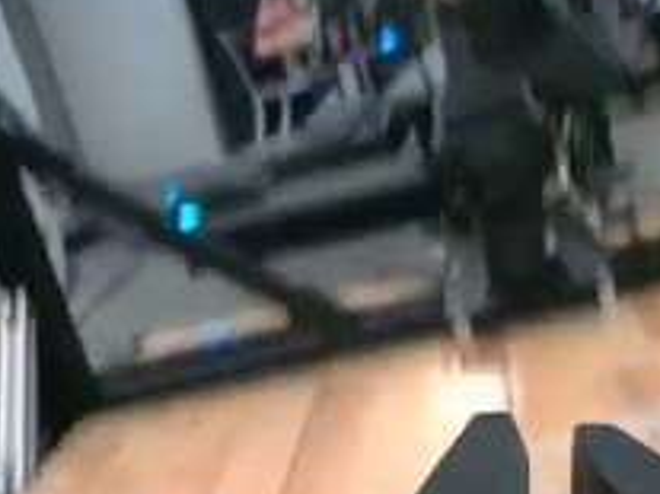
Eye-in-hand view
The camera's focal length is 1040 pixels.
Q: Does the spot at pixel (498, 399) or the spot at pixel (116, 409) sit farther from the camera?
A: the spot at pixel (116, 409)
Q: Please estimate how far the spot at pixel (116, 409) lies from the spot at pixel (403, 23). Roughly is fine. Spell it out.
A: four hundred twenty-eight millimetres
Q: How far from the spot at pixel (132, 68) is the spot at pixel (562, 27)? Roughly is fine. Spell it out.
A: four thousand seven hundred four millimetres
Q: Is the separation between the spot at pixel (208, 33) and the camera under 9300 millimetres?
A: yes
